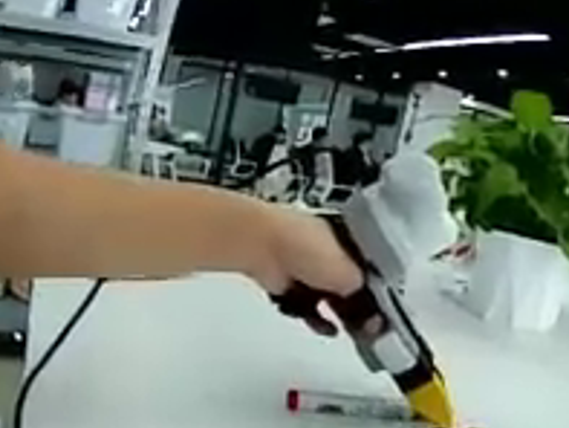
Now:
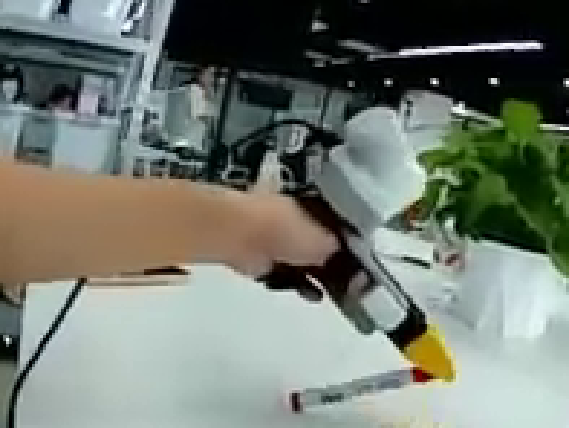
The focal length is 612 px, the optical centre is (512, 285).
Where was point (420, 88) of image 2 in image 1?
[428, 80]
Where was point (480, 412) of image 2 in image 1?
[492, 404]
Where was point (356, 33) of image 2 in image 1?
[363, 27]
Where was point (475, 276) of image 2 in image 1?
[485, 266]
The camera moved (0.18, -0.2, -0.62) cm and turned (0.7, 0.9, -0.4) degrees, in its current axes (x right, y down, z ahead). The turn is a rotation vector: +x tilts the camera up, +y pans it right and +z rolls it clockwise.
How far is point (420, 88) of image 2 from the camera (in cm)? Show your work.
Match in image 1: (428, 80)
Lens distortion: too large to triangulate
Depth by eye: about 538.5 cm
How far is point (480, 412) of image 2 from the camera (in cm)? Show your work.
Match in image 1: (492, 404)
Lens distortion: small
With the camera's turn undone = (492, 404) rotated by (-0.7, -0.9, 0.4) degrees = (481, 412)
Parallax in x = 481 - 480 = 1 px, too small to triangulate
Depth by eye: about 55.2 cm
